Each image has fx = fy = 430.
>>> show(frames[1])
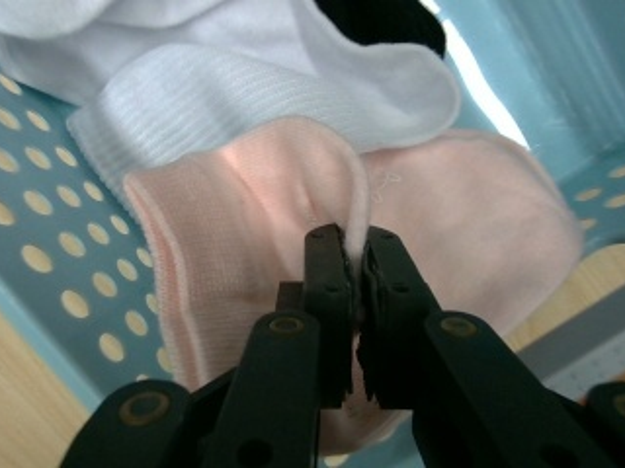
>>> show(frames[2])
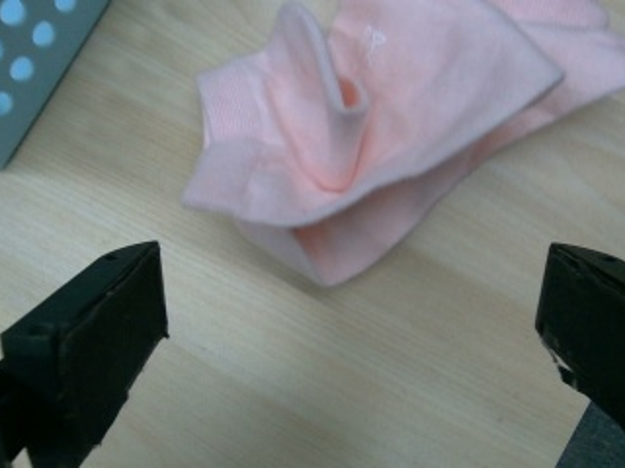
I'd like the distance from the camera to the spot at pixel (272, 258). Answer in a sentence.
The spot at pixel (272, 258) sits about 173 mm away.
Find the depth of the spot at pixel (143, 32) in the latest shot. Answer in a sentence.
The depth is 175 mm.
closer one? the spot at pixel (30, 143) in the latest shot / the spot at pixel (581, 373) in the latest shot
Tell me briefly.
the spot at pixel (581, 373) in the latest shot
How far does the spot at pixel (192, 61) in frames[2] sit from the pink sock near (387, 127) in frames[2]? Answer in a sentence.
That's roughly 85 mm.
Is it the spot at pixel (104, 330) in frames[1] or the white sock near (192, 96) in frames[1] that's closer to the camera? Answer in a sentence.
That's the spot at pixel (104, 330) in frames[1].
